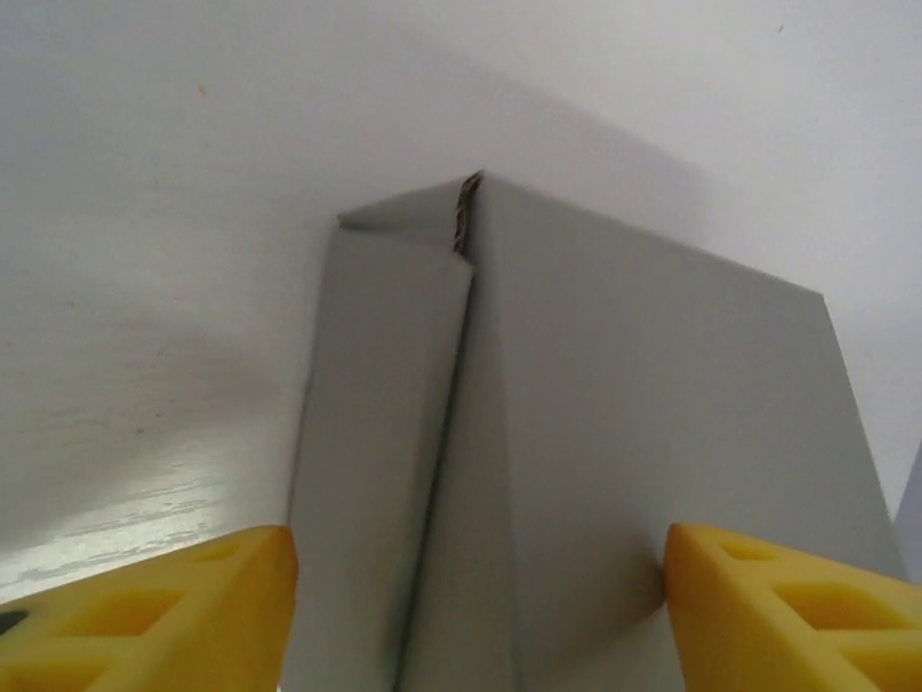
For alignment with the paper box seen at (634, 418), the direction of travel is right.
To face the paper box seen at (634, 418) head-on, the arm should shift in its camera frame up.
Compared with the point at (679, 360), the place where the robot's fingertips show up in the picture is lower.
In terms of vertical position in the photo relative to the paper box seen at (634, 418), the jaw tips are further down.
